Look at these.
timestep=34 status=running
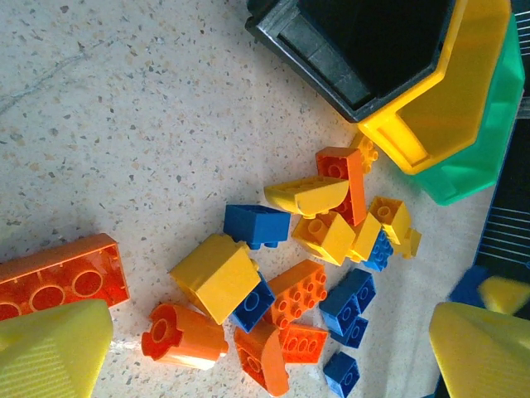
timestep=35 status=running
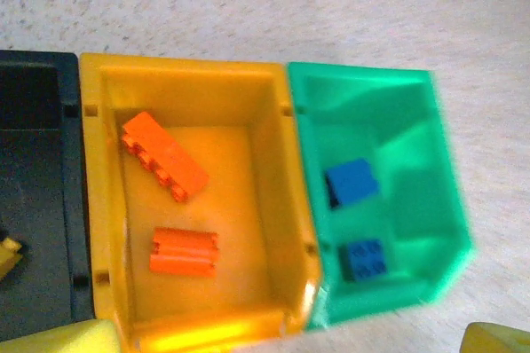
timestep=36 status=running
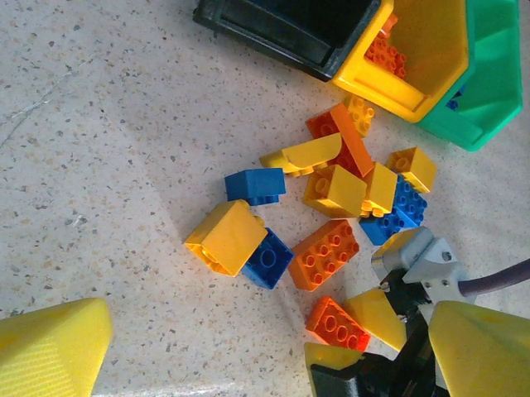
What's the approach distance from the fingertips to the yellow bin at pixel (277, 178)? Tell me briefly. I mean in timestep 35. 5.9 inches or so.
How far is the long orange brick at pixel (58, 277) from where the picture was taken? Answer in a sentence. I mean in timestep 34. The camera is 5.5 inches from the long orange brick at pixel (58, 277).
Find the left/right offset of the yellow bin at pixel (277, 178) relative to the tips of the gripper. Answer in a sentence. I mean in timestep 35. It's 0.3 inches left.
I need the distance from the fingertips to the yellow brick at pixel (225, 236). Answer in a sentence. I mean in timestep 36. It measures 4.4 inches.
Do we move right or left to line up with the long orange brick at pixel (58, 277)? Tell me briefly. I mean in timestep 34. Confirmed: left.
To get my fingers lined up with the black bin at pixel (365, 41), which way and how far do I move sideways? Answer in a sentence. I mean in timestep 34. I'd say 3.0 inches right.
